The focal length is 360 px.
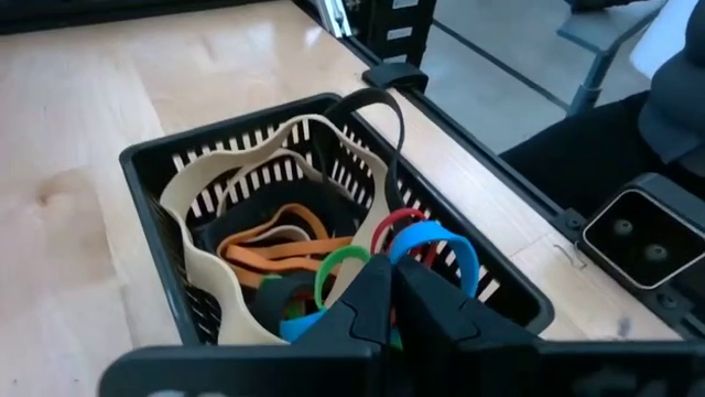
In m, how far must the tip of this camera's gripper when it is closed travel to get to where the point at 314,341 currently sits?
0.055

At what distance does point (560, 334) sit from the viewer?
0.174m

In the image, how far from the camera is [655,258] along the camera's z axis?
179 millimetres

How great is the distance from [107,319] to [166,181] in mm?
67

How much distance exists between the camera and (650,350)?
34 millimetres

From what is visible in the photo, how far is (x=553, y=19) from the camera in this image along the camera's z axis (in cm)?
254.2

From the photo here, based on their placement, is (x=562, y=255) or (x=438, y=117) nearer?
(x=562, y=255)

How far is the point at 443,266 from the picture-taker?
0.150m

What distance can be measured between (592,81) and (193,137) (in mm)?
875

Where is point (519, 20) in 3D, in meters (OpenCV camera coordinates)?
(1.143, -1.272, 2.467)

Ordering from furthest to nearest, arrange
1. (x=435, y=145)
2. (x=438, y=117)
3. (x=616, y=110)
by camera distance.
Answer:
1. (x=616, y=110)
2. (x=438, y=117)
3. (x=435, y=145)

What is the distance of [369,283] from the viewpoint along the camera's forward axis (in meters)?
0.082

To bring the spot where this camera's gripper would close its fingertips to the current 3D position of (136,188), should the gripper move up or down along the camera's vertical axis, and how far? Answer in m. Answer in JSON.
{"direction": "up", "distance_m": 0.025}

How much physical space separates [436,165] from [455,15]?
2571 mm

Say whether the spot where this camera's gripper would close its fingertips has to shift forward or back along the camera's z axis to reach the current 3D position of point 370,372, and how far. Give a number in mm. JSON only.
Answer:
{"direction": "back", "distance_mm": 75}

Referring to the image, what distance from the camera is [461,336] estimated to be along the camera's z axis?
0.059m

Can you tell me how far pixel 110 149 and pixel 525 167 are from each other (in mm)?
592

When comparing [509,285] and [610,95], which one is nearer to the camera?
[509,285]

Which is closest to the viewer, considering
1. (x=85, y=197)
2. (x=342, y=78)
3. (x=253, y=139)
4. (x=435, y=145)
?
(x=253, y=139)

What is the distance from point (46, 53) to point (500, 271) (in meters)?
0.383

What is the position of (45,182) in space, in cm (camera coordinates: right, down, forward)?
(-18.2, -1.2, 20.7)

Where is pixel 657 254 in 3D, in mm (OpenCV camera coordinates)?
(152, 26, 178)

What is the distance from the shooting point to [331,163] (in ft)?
0.653

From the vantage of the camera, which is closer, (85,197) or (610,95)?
(85,197)

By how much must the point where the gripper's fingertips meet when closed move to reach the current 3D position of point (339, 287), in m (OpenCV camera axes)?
(-0.016, 0.014, 0.032)

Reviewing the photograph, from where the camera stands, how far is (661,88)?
0.566m

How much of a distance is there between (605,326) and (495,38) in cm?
245.2
